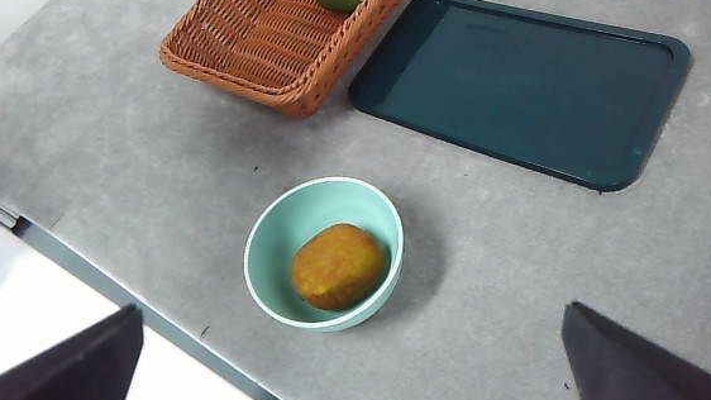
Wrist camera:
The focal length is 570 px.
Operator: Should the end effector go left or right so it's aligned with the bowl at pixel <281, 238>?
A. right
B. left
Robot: B
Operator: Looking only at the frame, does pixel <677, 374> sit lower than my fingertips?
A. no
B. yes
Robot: B
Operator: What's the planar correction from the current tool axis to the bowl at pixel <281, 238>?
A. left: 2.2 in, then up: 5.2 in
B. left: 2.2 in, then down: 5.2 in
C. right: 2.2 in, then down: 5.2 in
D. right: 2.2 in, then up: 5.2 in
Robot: B
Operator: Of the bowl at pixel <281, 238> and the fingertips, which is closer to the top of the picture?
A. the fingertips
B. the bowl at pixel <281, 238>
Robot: B
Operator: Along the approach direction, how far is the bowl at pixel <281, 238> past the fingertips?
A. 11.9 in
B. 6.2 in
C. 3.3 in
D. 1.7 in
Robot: A
